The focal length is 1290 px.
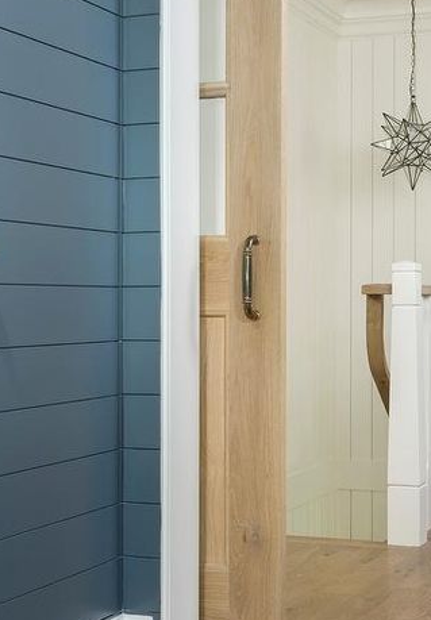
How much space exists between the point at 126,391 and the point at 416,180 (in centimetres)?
420

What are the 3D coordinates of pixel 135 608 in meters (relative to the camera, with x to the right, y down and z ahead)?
(-0.19, 0.73, 3.14)

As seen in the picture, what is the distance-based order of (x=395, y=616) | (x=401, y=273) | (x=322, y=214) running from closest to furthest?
(x=395, y=616)
(x=401, y=273)
(x=322, y=214)

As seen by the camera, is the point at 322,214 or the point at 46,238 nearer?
the point at 46,238

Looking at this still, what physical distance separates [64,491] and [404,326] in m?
2.31

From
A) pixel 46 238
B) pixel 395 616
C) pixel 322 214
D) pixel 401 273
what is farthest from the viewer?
pixel 322 214

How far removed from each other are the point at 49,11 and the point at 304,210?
3983 mm

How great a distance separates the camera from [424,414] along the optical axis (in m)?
5.03

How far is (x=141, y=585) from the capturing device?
3136mm

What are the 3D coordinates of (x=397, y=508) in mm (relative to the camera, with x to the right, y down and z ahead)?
(692, 753, 4883)

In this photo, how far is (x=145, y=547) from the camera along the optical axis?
10.2ft

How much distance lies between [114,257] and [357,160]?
4320mm

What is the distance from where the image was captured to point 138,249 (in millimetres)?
3145

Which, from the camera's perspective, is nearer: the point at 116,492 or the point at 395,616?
the point at 116,492

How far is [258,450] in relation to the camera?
3.26 meters

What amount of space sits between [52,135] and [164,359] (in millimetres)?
616

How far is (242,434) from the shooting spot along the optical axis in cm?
327

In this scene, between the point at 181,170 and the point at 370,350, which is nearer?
the point at 181,170

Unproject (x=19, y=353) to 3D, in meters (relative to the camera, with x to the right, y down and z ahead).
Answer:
(-0.41, 0.09, 2.70)

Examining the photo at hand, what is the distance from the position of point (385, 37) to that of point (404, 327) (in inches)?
110

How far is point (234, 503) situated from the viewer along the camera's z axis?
328 cm

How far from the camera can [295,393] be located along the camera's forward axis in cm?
659

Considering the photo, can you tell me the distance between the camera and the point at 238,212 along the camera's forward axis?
3.28 meters
